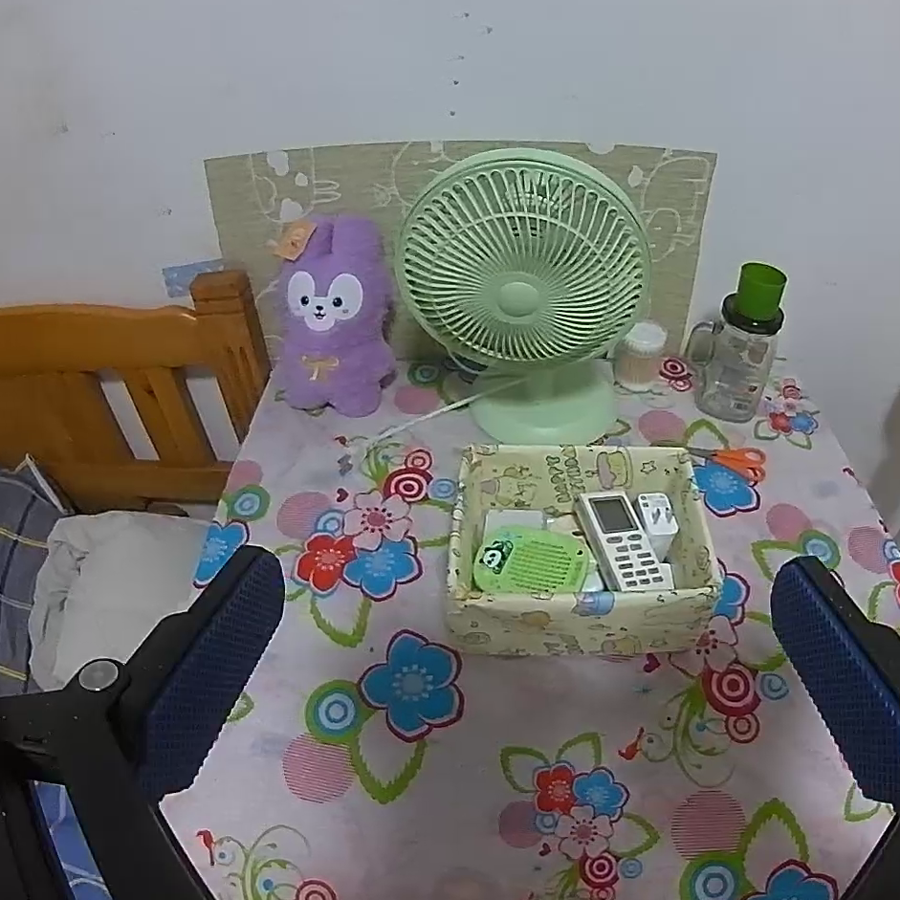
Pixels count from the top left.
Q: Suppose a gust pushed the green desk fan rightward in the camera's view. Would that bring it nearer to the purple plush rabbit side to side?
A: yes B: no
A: B: no
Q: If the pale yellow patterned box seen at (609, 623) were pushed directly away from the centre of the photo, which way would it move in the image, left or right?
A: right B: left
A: A: right
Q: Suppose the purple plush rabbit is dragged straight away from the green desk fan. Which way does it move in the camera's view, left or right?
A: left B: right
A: A: left
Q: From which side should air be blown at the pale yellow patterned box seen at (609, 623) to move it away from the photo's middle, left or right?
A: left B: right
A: A: left
